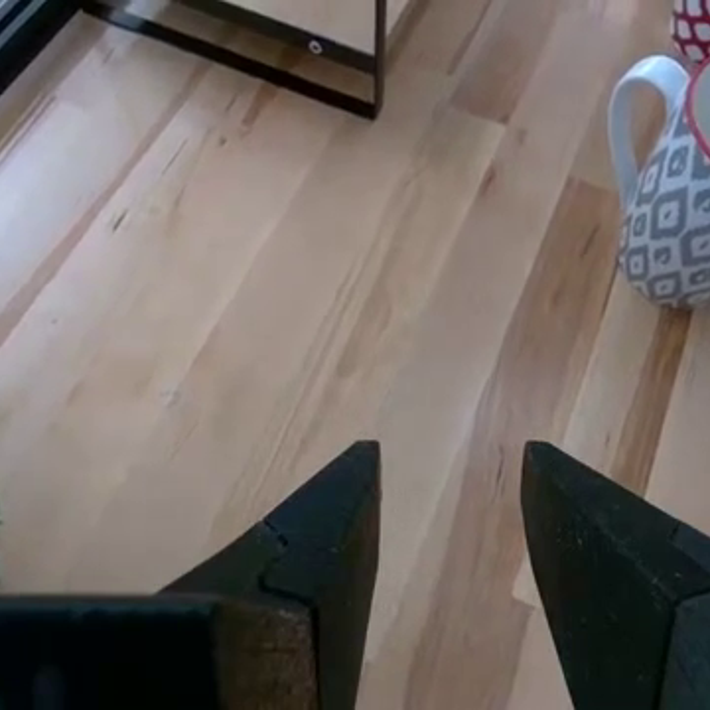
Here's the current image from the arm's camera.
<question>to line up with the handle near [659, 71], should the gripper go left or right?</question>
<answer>right</answer>
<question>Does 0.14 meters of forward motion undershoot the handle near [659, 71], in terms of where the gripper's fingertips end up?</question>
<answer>yes</answer>
